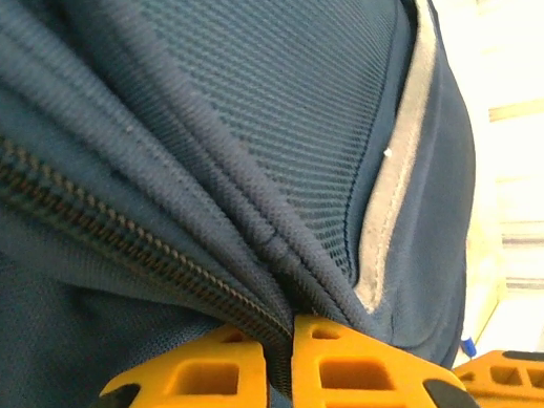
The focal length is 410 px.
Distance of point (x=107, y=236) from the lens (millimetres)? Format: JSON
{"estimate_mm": 63}

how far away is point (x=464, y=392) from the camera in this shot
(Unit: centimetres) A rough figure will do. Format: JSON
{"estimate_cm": 6}

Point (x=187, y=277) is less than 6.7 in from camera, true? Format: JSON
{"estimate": true}

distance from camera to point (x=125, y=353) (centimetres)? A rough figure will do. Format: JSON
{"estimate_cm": 9}

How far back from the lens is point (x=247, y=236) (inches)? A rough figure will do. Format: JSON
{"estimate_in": 3}

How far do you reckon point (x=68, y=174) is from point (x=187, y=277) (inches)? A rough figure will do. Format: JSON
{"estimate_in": 1}

